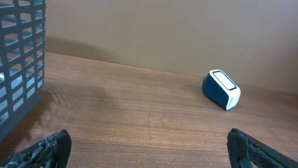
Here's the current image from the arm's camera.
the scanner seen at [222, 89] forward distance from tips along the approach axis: 0.35 metres
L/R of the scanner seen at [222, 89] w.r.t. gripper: right
